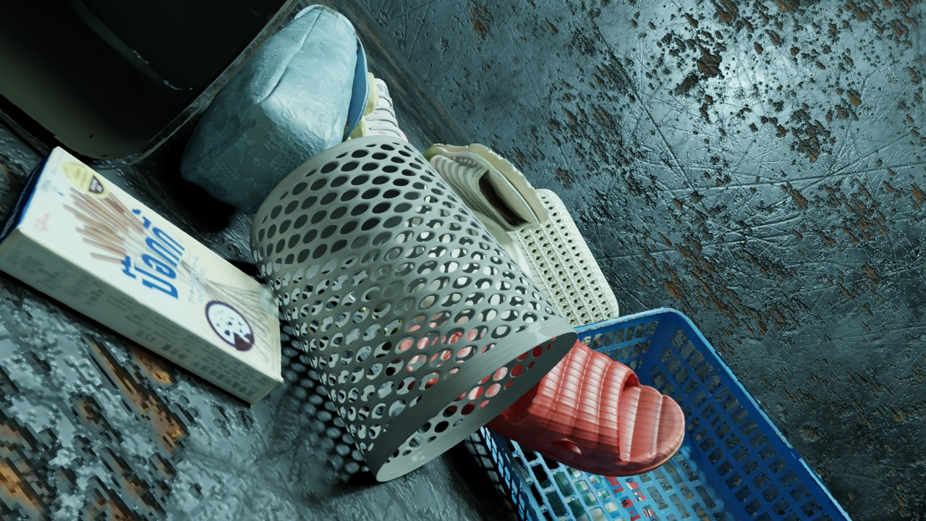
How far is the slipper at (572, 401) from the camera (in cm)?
54.0
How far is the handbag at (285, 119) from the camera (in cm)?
51.6
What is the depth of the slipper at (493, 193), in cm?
75.6
